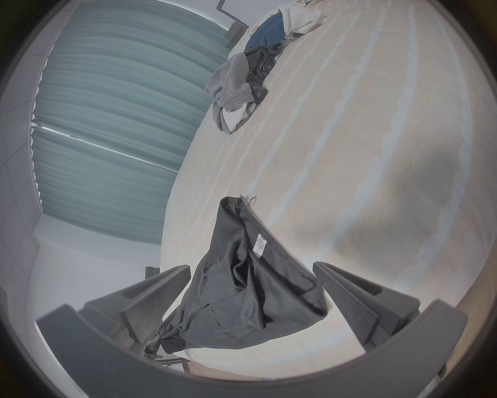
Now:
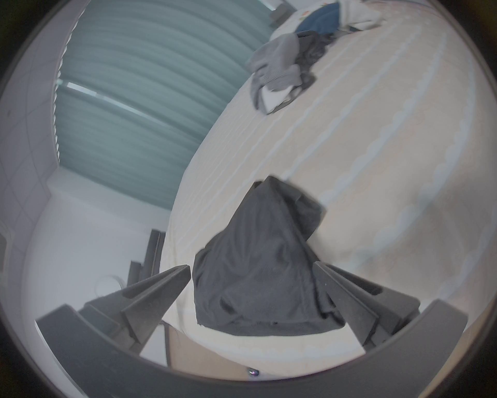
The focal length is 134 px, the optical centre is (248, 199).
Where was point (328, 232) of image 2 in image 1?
[295, 228]
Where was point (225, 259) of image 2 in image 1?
[212, 276]
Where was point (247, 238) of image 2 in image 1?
[227, 252]
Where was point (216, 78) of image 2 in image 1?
[183, 107]
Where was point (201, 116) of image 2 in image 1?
[176, 146]
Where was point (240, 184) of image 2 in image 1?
[216, 203]
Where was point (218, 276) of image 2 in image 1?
[210, 295]
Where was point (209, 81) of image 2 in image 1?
[178, 110]
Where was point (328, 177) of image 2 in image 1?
[286, 178]
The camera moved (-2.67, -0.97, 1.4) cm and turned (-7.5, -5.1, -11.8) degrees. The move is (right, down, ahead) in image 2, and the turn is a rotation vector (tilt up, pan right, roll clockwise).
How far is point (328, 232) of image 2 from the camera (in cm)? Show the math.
Same point in image 1: (295, 228)
Lens distortion: too large to triangulate
Depth by eye ≈ 13.1 cm
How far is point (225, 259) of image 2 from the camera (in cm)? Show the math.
Same point in image 1: (212, 276)
Lens distortion: too large to triangulate
Depth by eye ≈ 21.8 cm
